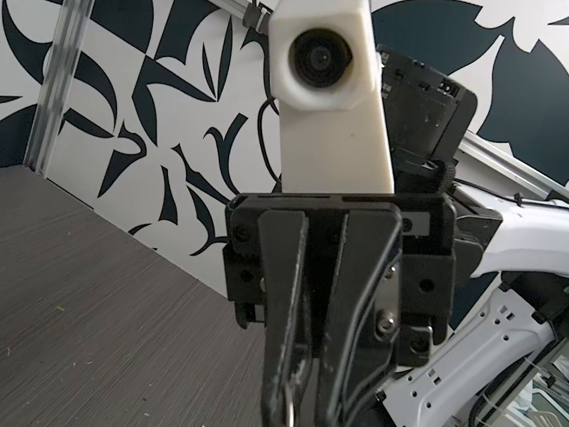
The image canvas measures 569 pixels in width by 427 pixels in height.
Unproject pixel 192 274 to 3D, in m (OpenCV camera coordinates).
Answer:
(-0.194, 0.122, 0.860)

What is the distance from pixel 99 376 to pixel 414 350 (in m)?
0.462

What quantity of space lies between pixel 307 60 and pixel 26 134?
87.2cm

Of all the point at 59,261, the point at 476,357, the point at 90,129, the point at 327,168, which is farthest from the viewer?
the point at 90,129

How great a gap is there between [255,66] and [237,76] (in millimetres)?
37

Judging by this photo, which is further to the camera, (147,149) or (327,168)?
(147,149)

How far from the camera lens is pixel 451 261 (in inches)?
6.37

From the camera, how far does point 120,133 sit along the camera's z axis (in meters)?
0.822

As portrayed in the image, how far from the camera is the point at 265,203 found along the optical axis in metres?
0.176

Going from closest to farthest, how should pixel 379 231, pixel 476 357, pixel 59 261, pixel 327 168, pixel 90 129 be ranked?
pixel 379 231, pixel 327 168, pixel 476 357, pixel 59 261, pixel 90 129

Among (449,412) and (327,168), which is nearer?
(327,168)

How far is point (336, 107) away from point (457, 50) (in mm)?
606

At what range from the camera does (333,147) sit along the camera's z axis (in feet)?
0.544

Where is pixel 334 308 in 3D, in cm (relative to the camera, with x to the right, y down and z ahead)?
(1.6, 2.7, 12.3)

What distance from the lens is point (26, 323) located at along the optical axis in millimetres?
517

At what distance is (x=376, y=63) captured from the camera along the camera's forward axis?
14.2 centimetres

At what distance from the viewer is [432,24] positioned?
64.6 cm

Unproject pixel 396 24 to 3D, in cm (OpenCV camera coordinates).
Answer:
(18.2, -28.6, 65.9)

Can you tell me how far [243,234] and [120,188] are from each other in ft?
2.474

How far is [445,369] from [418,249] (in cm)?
33.3

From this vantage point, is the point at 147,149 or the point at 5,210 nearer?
the point at 5,210

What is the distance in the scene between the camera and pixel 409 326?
170 millimetres

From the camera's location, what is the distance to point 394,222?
0.151 m
